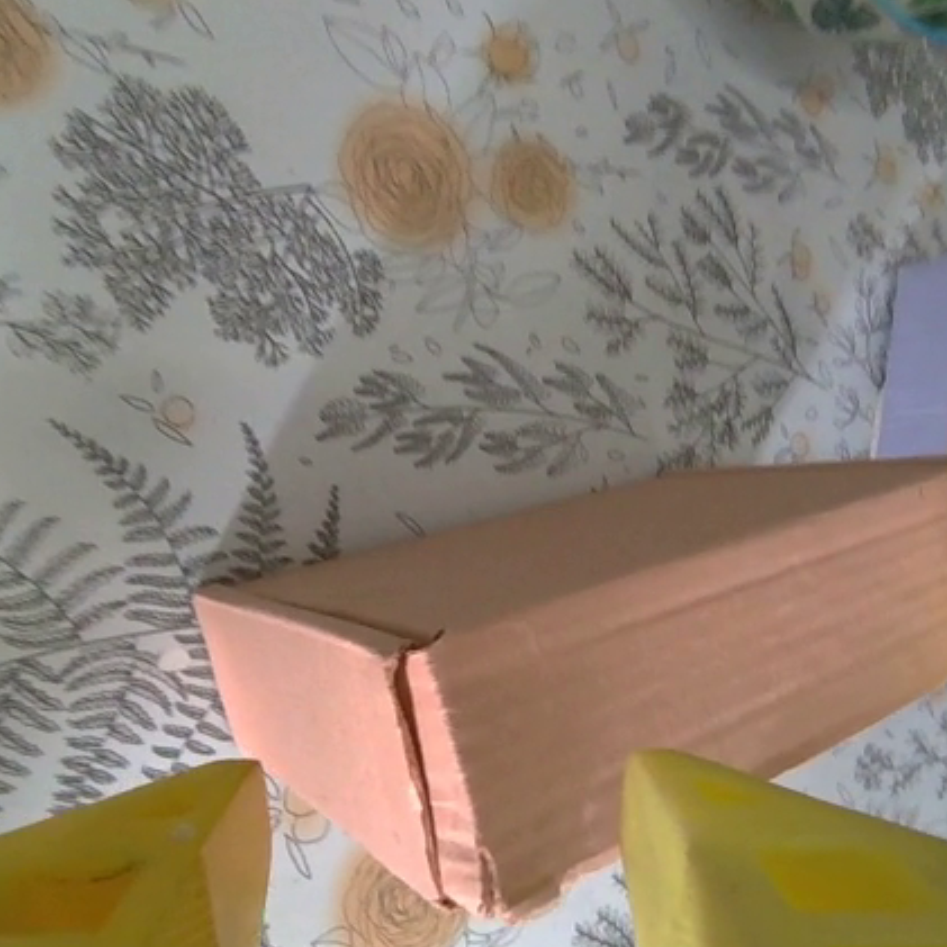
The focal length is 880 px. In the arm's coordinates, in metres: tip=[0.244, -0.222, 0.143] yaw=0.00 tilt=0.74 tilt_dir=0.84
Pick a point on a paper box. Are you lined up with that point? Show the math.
Paper box: at (455, 689)
Where the gripper would land, going straight down: (160, 664)
Error right in the image: about 0.014 m
Error up in the image: about 0.007 m, ignoring height (the point only appears below the landing spot because of the viewpoint)
Image right, in the arm's axes = (cos(yaw), sin(yaw)) = (cos(0.00), sin(0.00)) = (1.000, 0.000)
Image up, in the arm's axes = (-sin(yaw), cos(yaw)) = (0.000, 1.000)
Move = error right * image right + error up * image up = 0.014 * (1.000, 0.000) + 0.007 * (0.000, 1.000) = (0.014, 0.007) m
Target = tip + move = (0.244, -0.222) + (0.014, 0.007) = (0.258, -0.215) m
Length of the move = sqrt(0.014^2 + 0.007^2) = 0.016 m
Lined up (within 0.02 m)? 0.016 < 0.02, so yes
